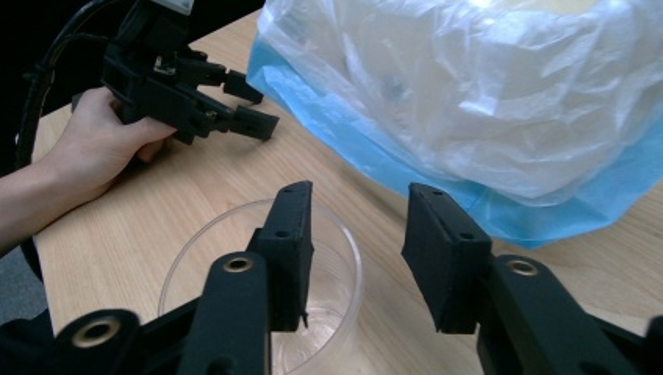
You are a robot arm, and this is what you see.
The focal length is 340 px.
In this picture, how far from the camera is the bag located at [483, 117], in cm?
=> 10.2
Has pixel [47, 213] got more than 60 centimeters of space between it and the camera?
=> No.
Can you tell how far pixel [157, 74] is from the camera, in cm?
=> 25.4
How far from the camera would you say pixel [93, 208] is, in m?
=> 0.296
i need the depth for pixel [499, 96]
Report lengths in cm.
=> 9.8
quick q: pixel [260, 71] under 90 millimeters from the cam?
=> No.
